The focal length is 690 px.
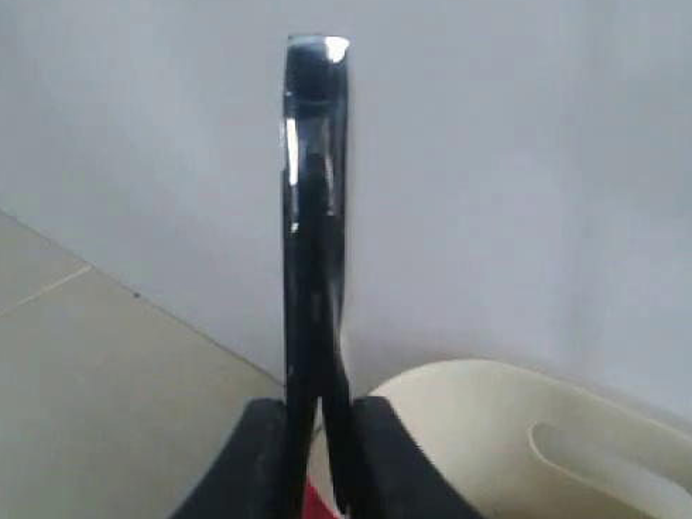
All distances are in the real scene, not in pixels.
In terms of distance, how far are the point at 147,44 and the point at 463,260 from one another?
26.0 cm

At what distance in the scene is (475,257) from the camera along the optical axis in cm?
33.2

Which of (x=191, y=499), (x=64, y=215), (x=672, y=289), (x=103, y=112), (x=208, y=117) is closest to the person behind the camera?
(x=191, y=499)

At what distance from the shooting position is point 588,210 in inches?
10.67

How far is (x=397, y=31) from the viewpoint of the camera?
292 millimetres

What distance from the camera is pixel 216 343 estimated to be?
0.644 metres

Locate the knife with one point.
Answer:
(314,227)

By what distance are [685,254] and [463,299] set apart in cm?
12.1

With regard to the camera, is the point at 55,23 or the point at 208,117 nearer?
the point at 208,117

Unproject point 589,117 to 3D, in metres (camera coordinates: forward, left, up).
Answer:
(0.250, -0.085, 0.050)

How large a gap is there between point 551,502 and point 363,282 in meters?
0.153

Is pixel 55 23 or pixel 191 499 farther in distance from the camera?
pixel 55 23

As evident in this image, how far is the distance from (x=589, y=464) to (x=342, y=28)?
9.14 inches

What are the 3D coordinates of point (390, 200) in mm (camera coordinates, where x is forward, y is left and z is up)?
(355, -22, 30)

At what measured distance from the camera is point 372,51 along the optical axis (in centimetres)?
30.9

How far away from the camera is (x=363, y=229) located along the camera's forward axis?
0.386 m

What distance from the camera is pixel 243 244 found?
506 mm

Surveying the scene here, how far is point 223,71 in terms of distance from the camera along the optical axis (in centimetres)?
40.4
